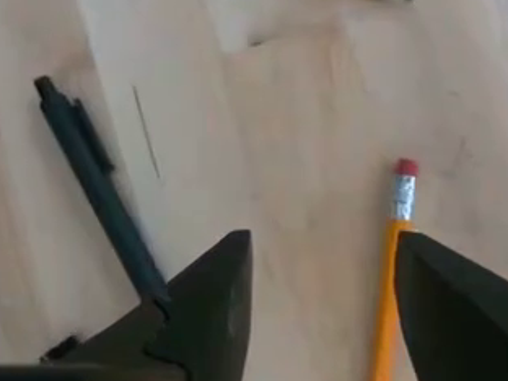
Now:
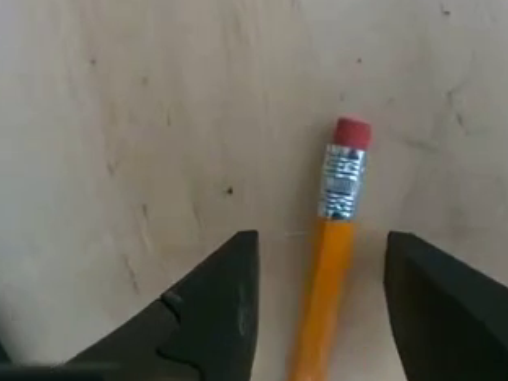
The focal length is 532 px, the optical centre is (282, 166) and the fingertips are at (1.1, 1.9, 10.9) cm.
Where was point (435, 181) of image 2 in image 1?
[458, 194]
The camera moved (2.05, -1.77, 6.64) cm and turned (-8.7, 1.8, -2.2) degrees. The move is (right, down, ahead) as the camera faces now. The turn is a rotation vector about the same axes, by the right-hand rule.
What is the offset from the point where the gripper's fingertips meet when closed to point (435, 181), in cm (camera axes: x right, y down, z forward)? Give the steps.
Match in image 1: (458, 194)
Lens distortion: small
Without the rotation = (458, 194) rotated by (8.7, -1.8, 2.2) degrees = (440, 120)
Parallax in y = 120 − 181 = -61 px
Pixels from centre = 120 − 166 = -46 px
Depth = (focal length × move down − pixels from centre × move ahead) / parallax = (532 × (-1.77) − (-46) × 6.64) / (-61) = (-941.64 − (-305.44)) / (-61) = -636.2 / (-61) = 10.4 cm
Right of the camera = (x − centre x) × depth / focal length = (435 − 282) × 10.4 / 532 = 3.0 cm
Down from the camera = (y − centre y) × depth / focal length = (181 − 166) × 10.4 / 532 = 0.3 cm
Offset = (right, down, depth) − fingertips = (3.0, 0.3, 10.4) − (1.1, 1.9, 10.9) = (1.9, -1.6, -0.5) cm
Between the fingers? maybe
